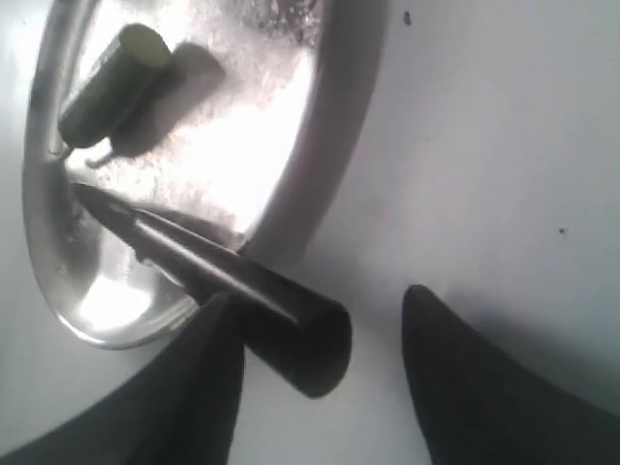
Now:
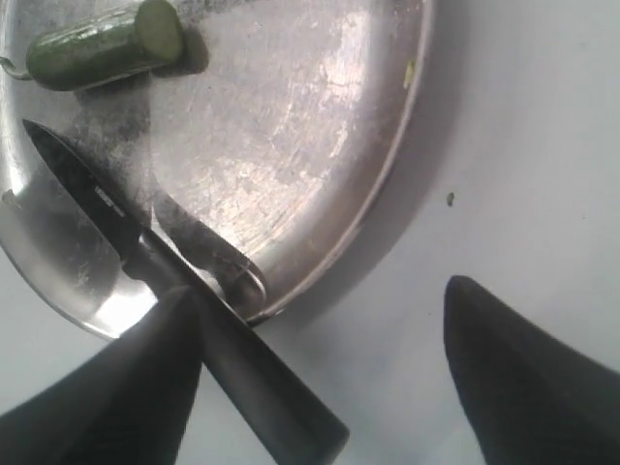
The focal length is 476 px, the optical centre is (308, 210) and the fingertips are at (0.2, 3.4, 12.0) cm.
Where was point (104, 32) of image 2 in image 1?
[104, 65]
